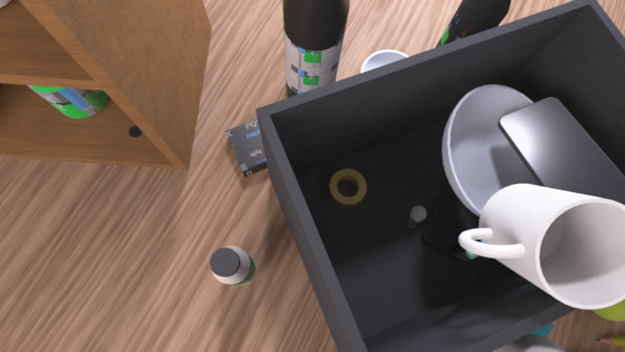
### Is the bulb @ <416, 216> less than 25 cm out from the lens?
No

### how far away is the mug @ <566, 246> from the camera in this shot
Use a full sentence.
The mug @ <566, 246> lies at roughly 35.5 cm from the camera.

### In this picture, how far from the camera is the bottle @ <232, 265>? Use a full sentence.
In camera coordinates, the bottle @ <232, 265> has a depth of 38.9 cm.

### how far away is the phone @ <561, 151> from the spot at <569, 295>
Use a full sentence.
The spot at <569, 295> and the phone @ <561, 151> sit about 16.7 cm from each other.

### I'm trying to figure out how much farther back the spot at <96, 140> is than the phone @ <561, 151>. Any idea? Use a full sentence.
Compared with the phone @ <561, 151>, the spot at <96, 140> is farther from the lens by 14.3 cm.

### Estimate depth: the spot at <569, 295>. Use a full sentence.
From the lens, the spot at <569, 295> is about 29.5 cm away.

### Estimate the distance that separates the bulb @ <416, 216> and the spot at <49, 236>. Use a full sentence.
The segment joining the bulb @ <416, 216> and the spot at <49, 236> has a length of 50.5 cm.

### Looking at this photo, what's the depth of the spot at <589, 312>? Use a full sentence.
Measured from the camera, the spot at <589, 312> is 51.3 cm away.

